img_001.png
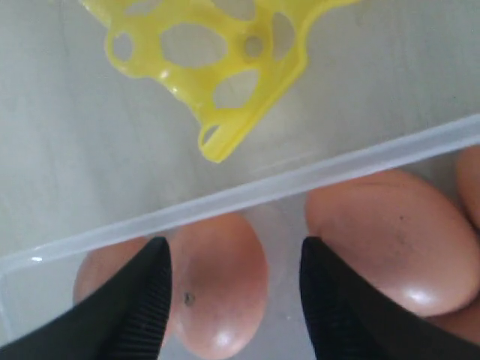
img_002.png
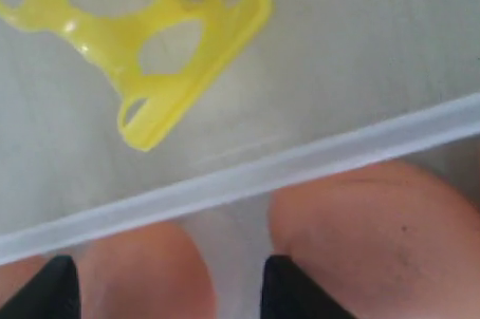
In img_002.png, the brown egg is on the right.
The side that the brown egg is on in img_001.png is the right.
